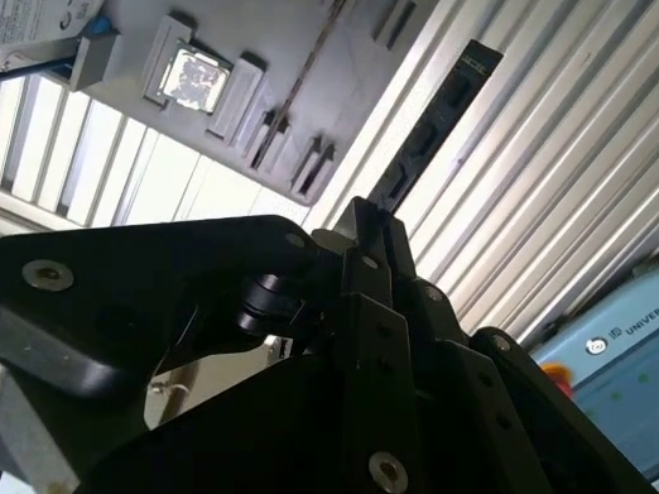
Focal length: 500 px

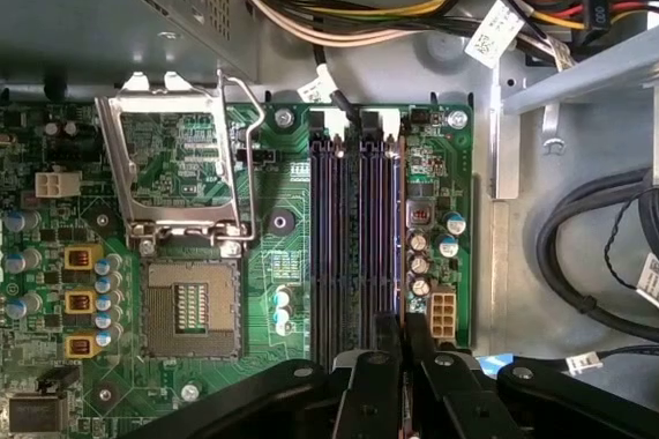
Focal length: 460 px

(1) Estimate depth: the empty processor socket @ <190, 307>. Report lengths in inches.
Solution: 7.6 in
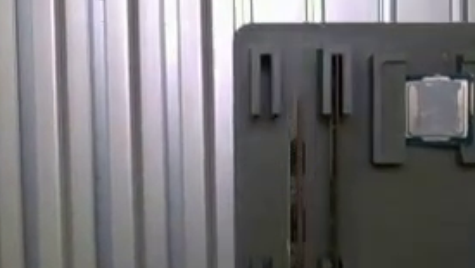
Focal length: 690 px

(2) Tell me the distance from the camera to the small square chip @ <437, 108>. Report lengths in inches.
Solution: 14.0 in
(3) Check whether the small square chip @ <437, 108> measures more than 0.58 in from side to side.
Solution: yes
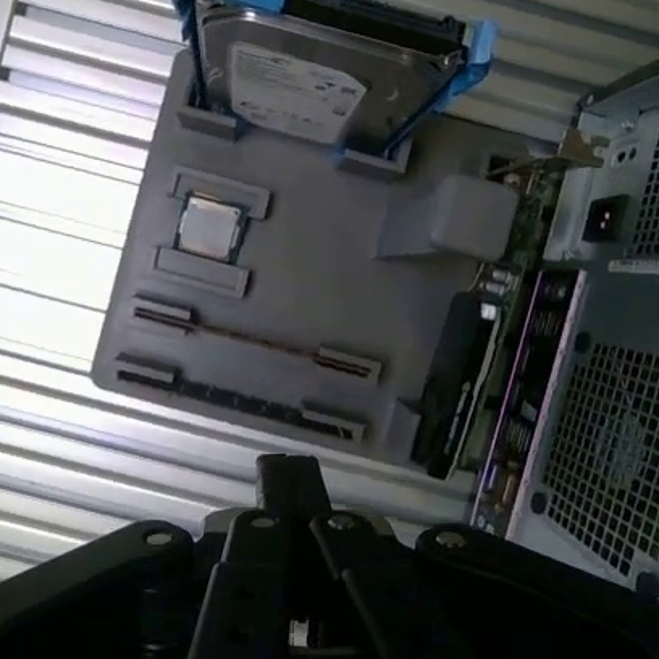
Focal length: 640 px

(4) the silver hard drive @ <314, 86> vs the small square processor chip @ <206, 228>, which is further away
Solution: the small square processor chip
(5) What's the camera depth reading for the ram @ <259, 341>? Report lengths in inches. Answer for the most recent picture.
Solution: 14.6 in
